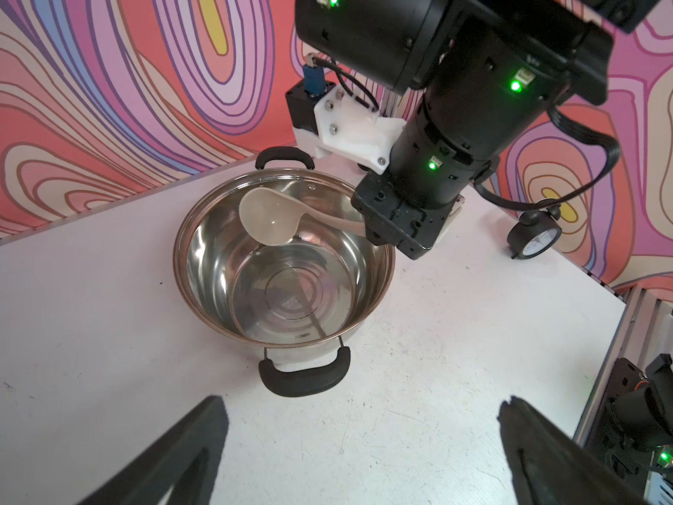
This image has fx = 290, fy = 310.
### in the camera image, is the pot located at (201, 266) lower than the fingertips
No.

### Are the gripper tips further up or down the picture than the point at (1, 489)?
The gripper tips are further up in the picture.

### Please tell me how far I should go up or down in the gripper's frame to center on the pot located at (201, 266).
The TCP, moving up or down in the end effector's frame to center on the pot located at (201, 266), needs to go 0.078 metres down.

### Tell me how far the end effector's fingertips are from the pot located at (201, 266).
Looks like 0.310 metres.

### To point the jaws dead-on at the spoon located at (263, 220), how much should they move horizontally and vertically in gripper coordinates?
It's 0.152 metres to the left and 0.066 metres down in the gripper's frame.

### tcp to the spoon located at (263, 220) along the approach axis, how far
The spoon located at (263, 220): 0.342 metres.

